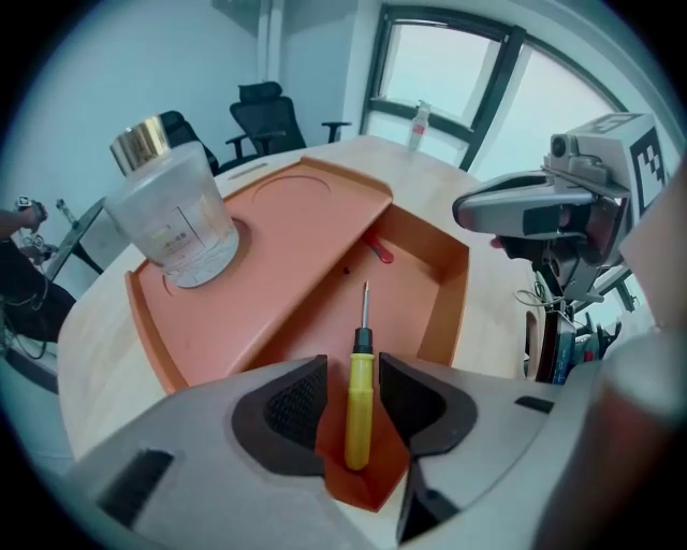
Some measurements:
Prompt: What's the distance between the orange container located at (446, 302) and the spot at (233, 268)? I need it in m.
Response: 0.187 m.

